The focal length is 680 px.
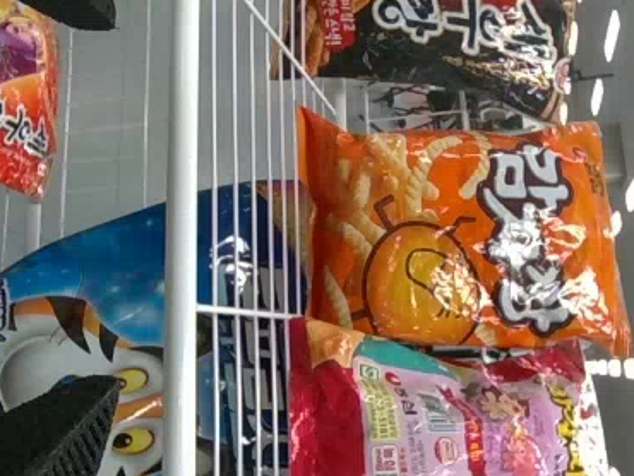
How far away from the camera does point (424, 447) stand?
1.158ft

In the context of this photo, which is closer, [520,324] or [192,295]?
[192,295]

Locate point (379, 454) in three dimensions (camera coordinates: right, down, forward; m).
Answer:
(0.032, 0.110, 0.346)

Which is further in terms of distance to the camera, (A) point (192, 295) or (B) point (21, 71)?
(B) point (21, 71)

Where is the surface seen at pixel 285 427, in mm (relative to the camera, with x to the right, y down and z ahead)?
(-20, 125, 460)

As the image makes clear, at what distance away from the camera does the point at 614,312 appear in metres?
0.443

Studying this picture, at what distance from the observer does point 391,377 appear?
0.381 meters

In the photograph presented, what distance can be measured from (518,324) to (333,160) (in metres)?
0.157

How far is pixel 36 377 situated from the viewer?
0.443 meters

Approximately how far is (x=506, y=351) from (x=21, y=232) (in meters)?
0.411

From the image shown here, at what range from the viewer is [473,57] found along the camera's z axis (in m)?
0.457

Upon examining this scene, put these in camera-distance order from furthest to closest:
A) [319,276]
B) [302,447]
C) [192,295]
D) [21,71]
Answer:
[21,71]
[319,276]
[302,447]
[192,295]

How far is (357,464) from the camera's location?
345mm

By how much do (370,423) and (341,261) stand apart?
0.332 feet

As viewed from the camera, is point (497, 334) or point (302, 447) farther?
point (497, 334)

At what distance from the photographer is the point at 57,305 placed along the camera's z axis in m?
0.460

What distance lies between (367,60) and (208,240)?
0.534ft

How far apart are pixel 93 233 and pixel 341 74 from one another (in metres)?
0.206

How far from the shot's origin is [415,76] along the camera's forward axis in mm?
459

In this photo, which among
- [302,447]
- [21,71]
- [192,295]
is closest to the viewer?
[192,295]

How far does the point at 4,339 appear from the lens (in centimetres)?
44.7

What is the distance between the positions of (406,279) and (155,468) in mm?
203

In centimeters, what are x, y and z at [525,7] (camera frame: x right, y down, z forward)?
(14.8, -16.5, 46.2)
